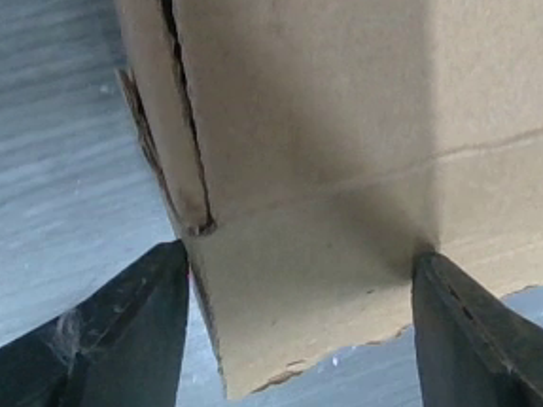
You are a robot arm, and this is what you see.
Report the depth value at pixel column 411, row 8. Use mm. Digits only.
103
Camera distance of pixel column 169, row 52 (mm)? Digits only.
97
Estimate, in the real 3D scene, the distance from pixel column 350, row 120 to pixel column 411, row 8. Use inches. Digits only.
0.8
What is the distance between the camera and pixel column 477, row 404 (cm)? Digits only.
9.1
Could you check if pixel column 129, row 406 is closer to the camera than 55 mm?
No.
